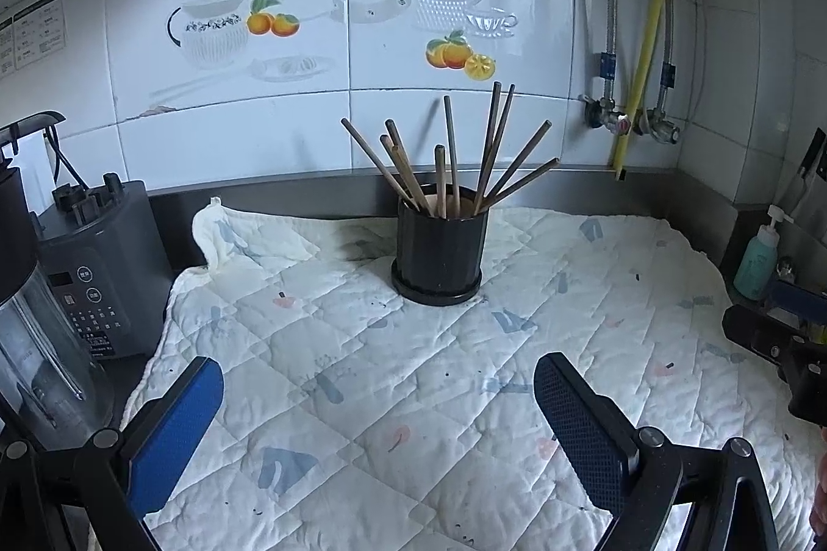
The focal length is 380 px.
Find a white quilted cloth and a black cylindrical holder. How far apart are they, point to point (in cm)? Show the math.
White quilted cloth: at (377, 463), depth ≈ 25.9 cm
Black cylindrical holder: at (435, 267), depth ≈ 41.1 cm
Difference across the image ≈ 15.9 cm
Depth difference = 41.1 − 25.9 = 15.2 cm
Total distance = √(difference across the image² + depth difference²) = √(15.9² + 15.2²) = 22.0 cm
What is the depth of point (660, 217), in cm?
60.1
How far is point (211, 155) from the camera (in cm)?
46.3
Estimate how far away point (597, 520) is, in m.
0.190
